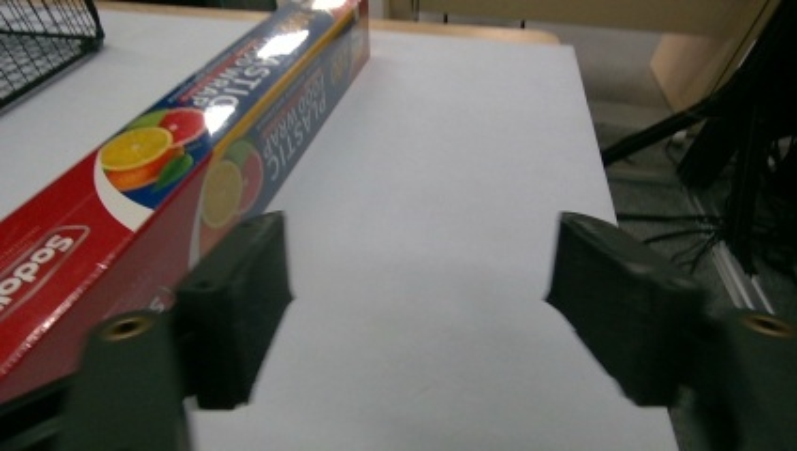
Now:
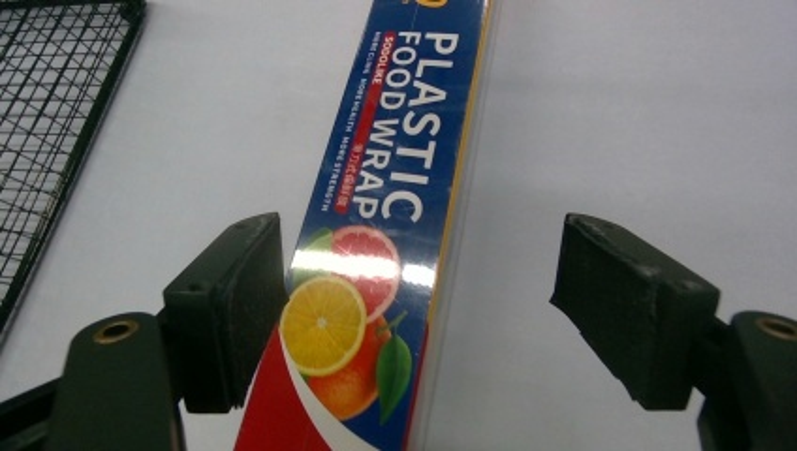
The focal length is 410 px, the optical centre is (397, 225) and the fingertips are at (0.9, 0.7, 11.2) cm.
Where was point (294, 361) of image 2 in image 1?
[102, 164]
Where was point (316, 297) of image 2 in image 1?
[137, 136]
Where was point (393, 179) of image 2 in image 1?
[225, 91]
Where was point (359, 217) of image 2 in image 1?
[192, 104]
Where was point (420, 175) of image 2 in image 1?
[244, 90]
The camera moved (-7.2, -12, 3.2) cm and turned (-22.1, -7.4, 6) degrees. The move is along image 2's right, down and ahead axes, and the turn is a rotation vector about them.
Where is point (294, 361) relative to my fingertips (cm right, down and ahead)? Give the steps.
Match in image 1: (102, 164)
Lens distortion: small
Corrected for the turn = (102, 164) rotated by (22.1, 7.4, -6) degrees = (133, 29)
Shift in y = 29 − 361 = -332 px
Pixels from centre = 29 − 225 = -196 px
Depth = (focal length × move down − pixels from centre × move ahead) ÷ shift = (410 × (-12) − (-196) × 3.2) ÷ (-332) = (-4920 − (-627.2)) ÷ (-332) = -4292.8 ÷ (-332) = 12.9 cm
Right of the camera = (x − centre x) × depth ÷ focal length = (294 − 397) × 12.9 ÷ 410 = -3.2 cm
Down from the camera = (y − centre y) × depth ÷ focal length = (361 − 225) × 12.9 ÷ 410 = 4.3 cm
Offset = (right, down, depth) − fingertips = (-3.2, 4.3, 12.9) − (0.9, 0.7, 11.2) = (-4.1, 3.6, 1.7) cm
Is that point where the fingertips would close? no
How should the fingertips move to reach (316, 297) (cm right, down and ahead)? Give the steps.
Match in image 1: (137, 136)
Lens distortion: small
Corrected for the turn = (137, 136) rotated by (22.1, 7.4, -6) degrees = (156, -9)
Shift in y = -9 − 297 = -306 px
Pixels from centre = -9 − 225 = -234 px
Depth = (focal length × move down − pixels from centre × move ahead) ÷ shift = (410 × (-12) − (-234) × 3.2) ÷ (-306) = (-4920 − (-748.8)) ÷ (-306) = -4171.2 ÷ (-306) = 13.6 cm
Right of the camera = (x − centre x) × depth ÷ focal length = (316 − 397) × 13.6 ÷ 410 = -2.7 cm
Down from the camera = (y − centre y) × depth ÷ focal length = (297 − 225) × 13.6 ÷ 410 = 2.4 cm
Offset = (right, down, depth) − fingertips = (-2.7, 2.4, 13.6) − (0.9, 0.7, 11.2) = (-3.6, 1.7, 2.4) cm
Is that point where the fingertips would close? no
